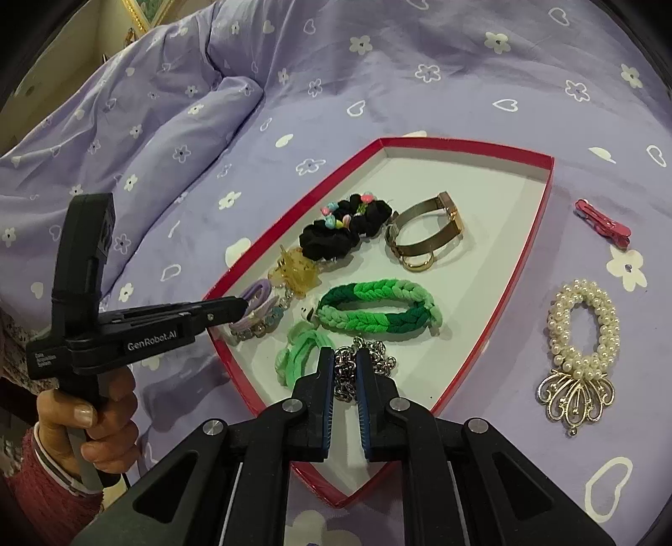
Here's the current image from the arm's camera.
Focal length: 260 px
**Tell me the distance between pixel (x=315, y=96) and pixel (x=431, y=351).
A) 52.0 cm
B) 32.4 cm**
A

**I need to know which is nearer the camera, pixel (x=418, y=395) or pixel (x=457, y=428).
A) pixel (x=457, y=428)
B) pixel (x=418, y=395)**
A

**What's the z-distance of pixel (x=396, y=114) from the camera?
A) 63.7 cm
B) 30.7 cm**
B

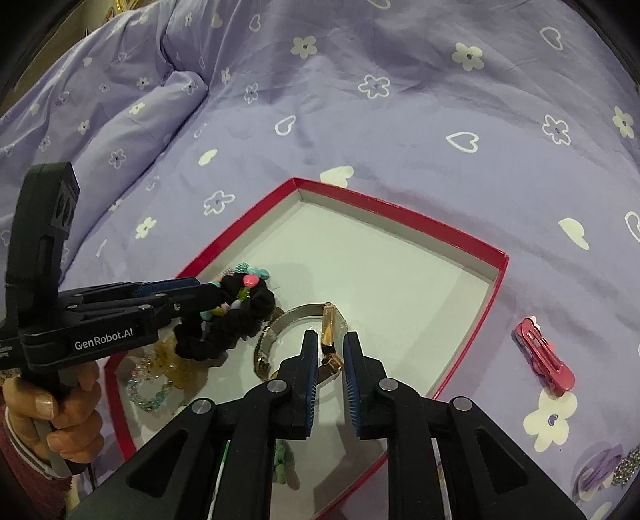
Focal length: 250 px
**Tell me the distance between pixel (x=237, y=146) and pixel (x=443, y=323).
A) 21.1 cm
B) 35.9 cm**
B

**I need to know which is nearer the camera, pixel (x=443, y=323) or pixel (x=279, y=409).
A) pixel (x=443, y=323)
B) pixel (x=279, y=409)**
B

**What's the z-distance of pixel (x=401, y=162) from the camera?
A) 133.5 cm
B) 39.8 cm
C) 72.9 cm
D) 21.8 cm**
D

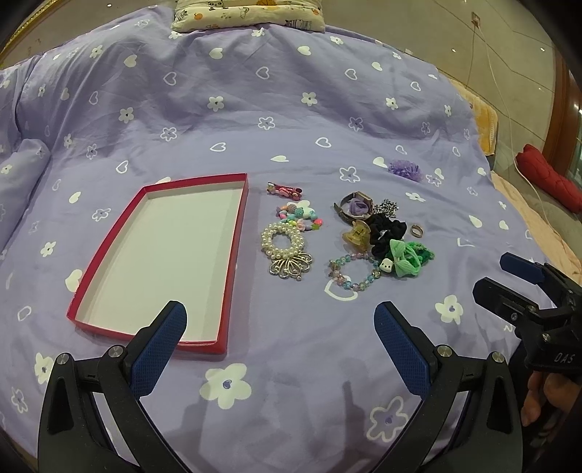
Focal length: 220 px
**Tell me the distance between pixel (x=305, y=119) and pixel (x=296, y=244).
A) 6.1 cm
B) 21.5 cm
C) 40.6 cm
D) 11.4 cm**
C

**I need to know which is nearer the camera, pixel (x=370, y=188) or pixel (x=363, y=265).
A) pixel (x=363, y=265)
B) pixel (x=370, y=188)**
A

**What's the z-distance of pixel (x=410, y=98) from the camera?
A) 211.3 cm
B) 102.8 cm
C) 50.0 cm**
C

